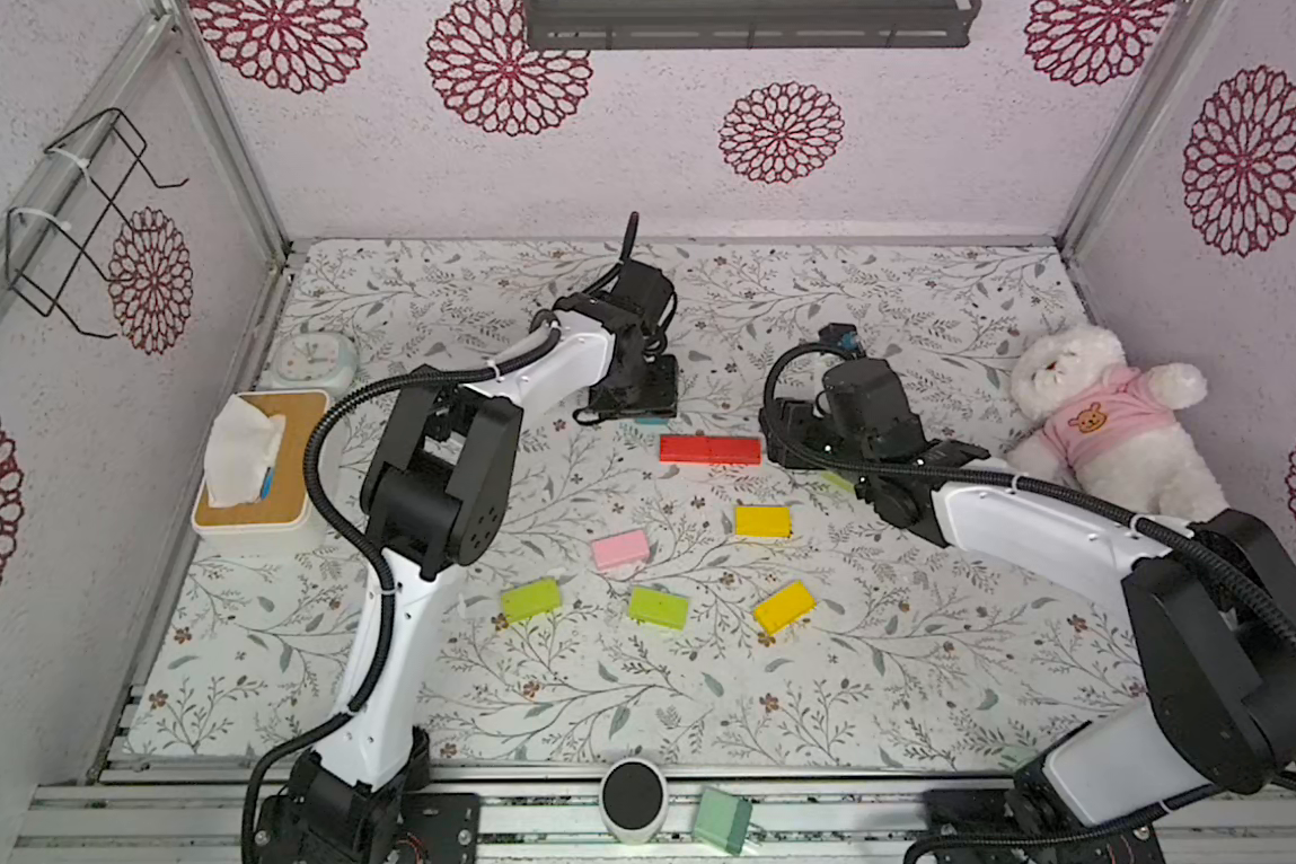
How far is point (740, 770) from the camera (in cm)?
81.0
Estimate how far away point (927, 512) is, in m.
0.653
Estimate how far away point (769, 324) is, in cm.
115.3
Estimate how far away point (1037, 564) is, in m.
0.578
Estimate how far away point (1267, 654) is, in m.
0.474
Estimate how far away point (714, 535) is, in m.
0.950
